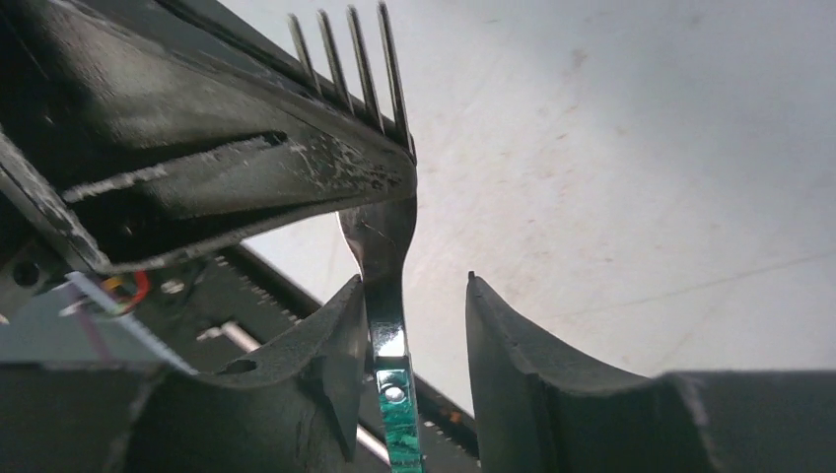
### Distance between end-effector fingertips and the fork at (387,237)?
2.9cm

